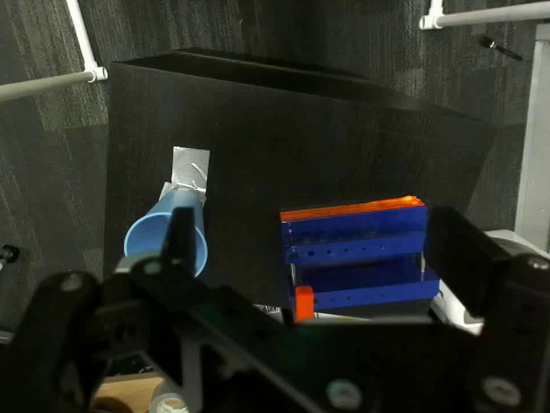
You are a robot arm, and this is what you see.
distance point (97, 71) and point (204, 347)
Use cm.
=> ~147 cm
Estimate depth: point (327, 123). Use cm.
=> I'd say 56 cm.
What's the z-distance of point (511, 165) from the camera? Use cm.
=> Approximately 157 cm.
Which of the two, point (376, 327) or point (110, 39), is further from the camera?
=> Point (110, 39) lies farther out.
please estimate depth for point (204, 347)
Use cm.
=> I'd estimate 10 cm.
